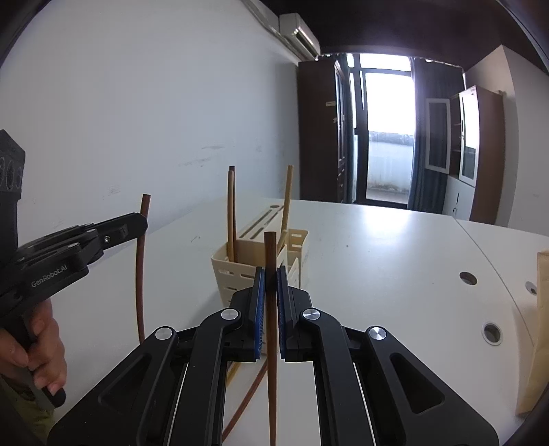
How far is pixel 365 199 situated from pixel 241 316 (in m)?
3.332

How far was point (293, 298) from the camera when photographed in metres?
0.094

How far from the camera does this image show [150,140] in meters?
0.684

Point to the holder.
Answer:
[240,264]

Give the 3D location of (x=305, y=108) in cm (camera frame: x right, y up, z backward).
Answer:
(32.4, 123.1, -197.6)

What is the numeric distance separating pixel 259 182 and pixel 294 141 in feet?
2.649

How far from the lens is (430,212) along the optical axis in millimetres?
2411

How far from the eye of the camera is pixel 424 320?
0.931 feet

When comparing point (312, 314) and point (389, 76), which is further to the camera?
point (389, 76)

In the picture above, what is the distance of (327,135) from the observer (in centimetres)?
199.2

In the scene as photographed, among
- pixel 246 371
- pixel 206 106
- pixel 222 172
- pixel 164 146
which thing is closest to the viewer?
pixel 246 371

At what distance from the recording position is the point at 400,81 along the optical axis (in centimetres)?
207.6

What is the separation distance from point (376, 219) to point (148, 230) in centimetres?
89.0

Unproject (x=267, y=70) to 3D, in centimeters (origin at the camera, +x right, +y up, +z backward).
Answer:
(-5.7, 124.4, -136.3)

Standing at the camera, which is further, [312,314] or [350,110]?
[350,110]

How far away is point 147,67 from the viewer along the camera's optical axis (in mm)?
549

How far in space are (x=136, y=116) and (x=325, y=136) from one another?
183.2 cm

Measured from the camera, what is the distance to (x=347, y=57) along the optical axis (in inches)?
89.82
